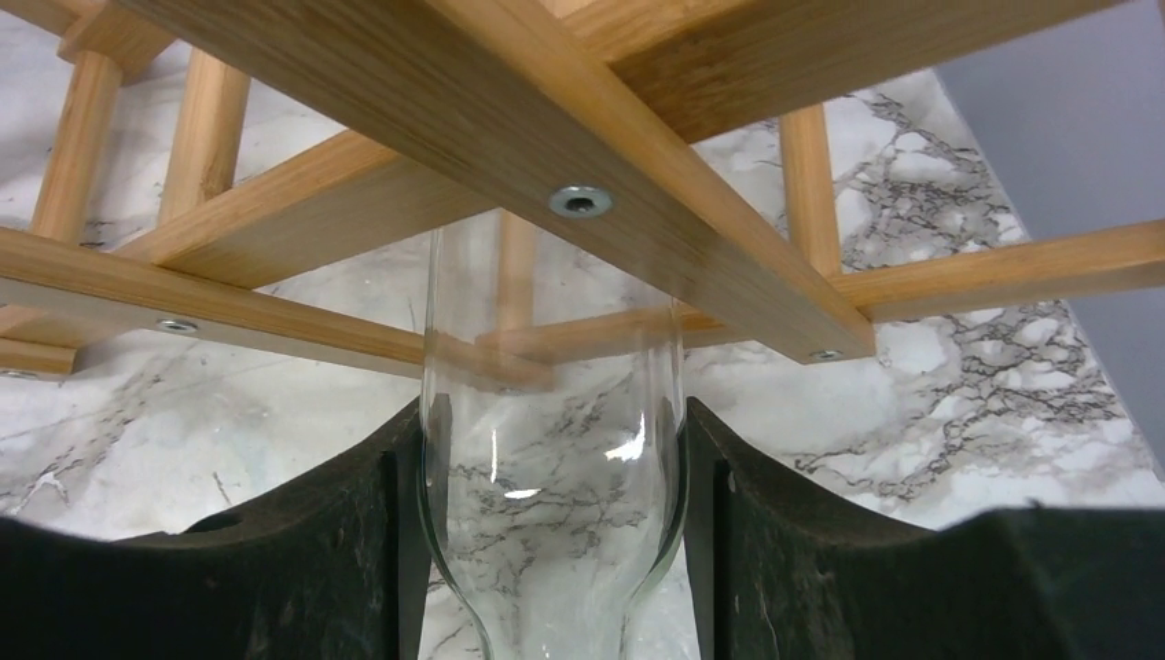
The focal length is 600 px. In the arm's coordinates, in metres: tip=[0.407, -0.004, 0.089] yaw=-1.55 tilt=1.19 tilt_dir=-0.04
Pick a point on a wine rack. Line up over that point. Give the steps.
Wine rack: pixel (646, 180)
Going straight down, the gripper lands at: (565, 409)
Offset right in the image ≈ -0.001 m
Offset up in the image ≈ 0.010 m
Image right, in the arm's axes = (cos(yaw), sin(yaw)) = (cos(-1.55), sin(-1.55)) = (0.021, -1.000)
Image up, in the arm's axes = (-sin(yaw), cos(yaw)) = (1.000, 0.021)
Move = offset right × image right + offset up × image up = -0.001 × (0.021, -1.000) + 0.010 × (1.000, 0.021) = (0.010, 0.001) m
Goal = tip + move = (0.407, -0.004) + (0.010, 0.001) = (0.417, -0.003) m
Distance to move = √(0.010² + 0.001²) = 0.010 m
Lined up before the move (within 0.02 m)? 0.010 < 0.02, so yes
